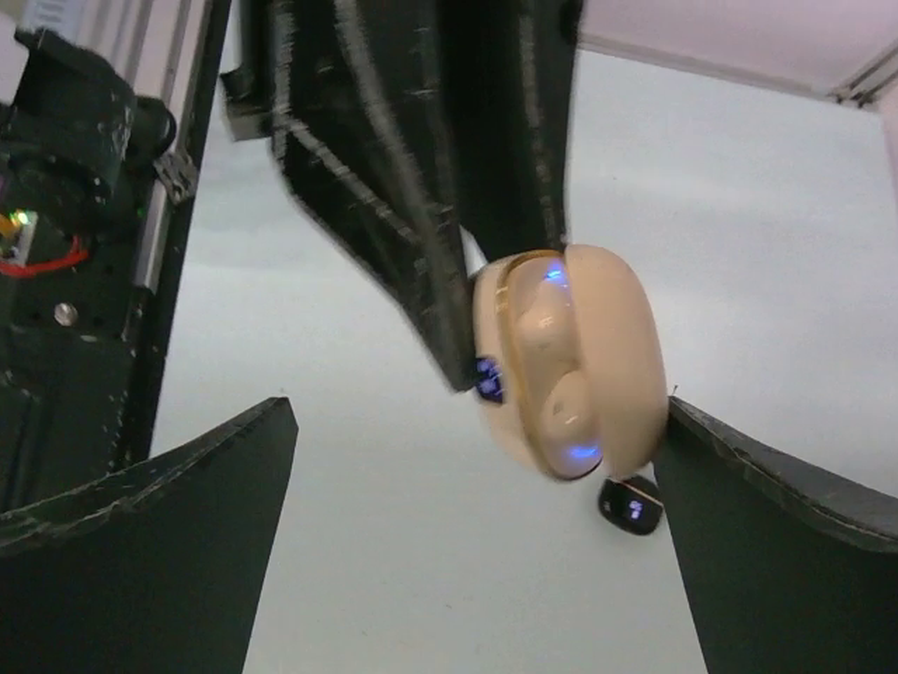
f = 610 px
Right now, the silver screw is 40.0 cm from the gripper tips.
